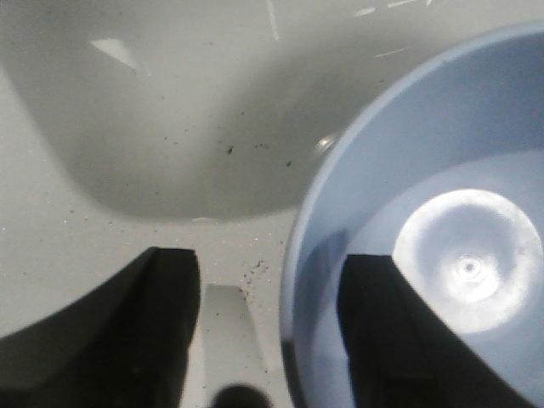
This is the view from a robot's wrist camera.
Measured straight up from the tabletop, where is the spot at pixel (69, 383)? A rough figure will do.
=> about 9 cm
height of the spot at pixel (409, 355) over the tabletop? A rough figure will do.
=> about 8 cm
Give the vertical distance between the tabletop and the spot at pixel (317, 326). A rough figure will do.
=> about 4 cm
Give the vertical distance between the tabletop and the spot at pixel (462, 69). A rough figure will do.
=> about 5 cm
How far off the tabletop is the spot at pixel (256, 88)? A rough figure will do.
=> about 0 cm
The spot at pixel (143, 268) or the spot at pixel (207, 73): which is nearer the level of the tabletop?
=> the spot at pixel (207, 73)
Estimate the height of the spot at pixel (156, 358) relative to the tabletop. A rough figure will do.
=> about 8 cm
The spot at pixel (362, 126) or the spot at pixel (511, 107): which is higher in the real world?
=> the spot at pixel (362, 126)
